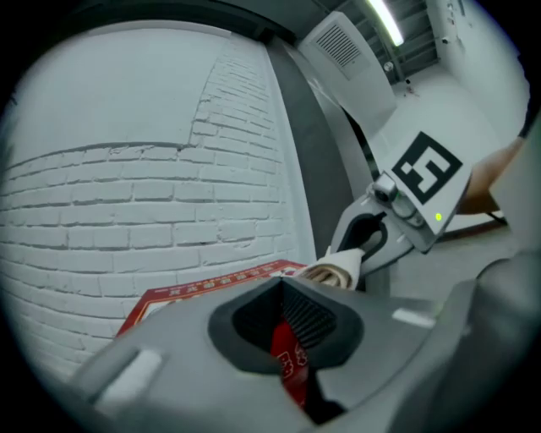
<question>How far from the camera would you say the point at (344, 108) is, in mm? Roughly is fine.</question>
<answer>1657 millimetres</answer>
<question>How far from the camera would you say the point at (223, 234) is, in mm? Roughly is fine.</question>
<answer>359 millimetres</answer>
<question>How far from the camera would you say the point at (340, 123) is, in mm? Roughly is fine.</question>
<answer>496 millimetres</answer>
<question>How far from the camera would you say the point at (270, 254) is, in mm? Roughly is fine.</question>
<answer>428 millimetres</answer>
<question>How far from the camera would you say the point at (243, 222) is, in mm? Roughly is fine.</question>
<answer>399 millimetres</answer>
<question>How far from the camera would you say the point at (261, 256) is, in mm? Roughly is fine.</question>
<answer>410 millimetres</answer>
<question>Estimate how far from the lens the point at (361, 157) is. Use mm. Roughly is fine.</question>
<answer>540 millimetres</answer>
